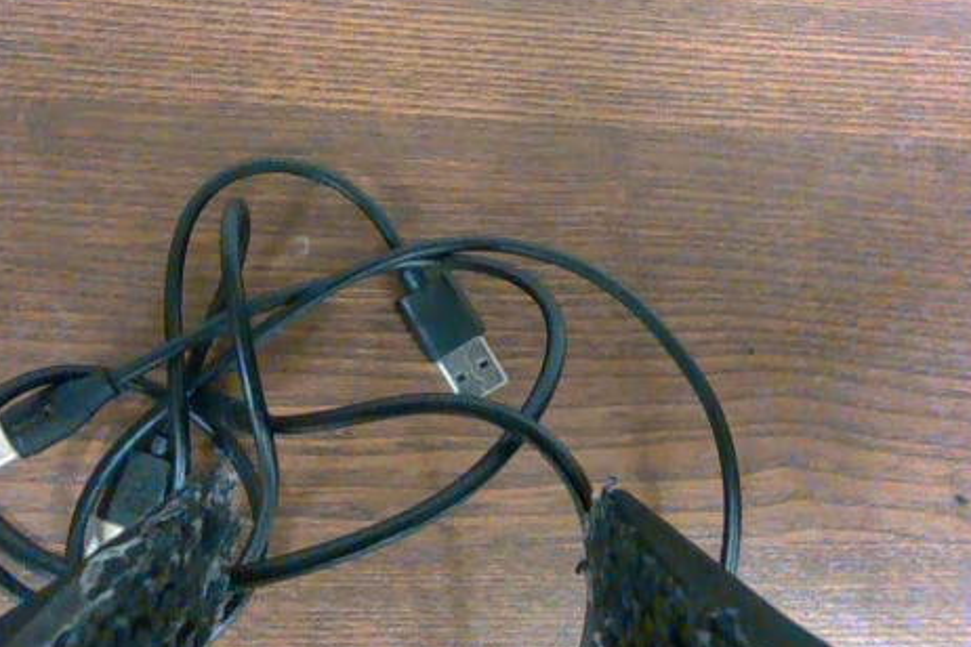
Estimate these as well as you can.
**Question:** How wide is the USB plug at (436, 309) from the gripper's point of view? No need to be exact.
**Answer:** 16 mm

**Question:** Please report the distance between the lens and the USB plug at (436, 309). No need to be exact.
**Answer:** 163 mm

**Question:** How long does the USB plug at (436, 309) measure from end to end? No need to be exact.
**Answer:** 31 mm

